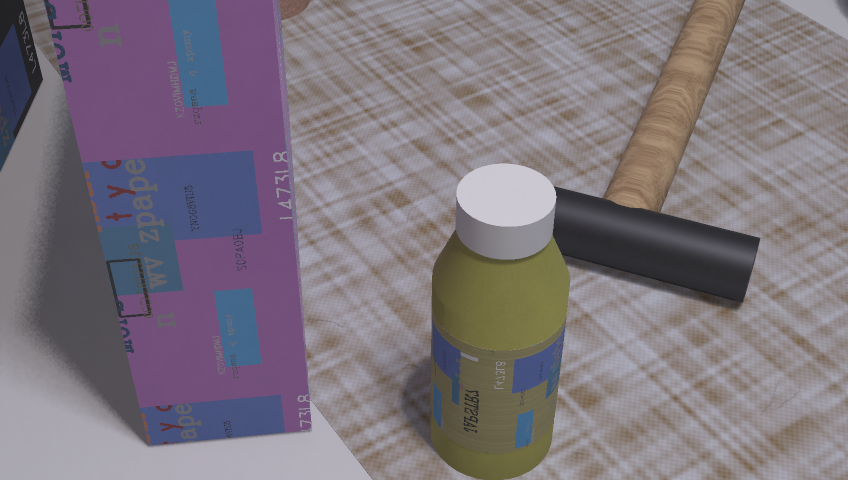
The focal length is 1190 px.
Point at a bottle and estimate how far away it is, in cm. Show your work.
Location: (498, 325)
Endpoints: (431, 320), (565, 323)
Span in the image = √((565 − 431)² + (323 − 320)²) = 134 px
Physical span ≈ 4.3 cm
Depth = focal length × physical span ÷ span in the image = 1190 × 4.3 ÷ 134 = 38.2 cm
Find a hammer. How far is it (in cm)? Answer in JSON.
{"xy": [650, 174], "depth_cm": 50.4}
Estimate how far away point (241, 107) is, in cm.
33.5
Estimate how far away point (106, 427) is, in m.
0.432
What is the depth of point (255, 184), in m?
0.353
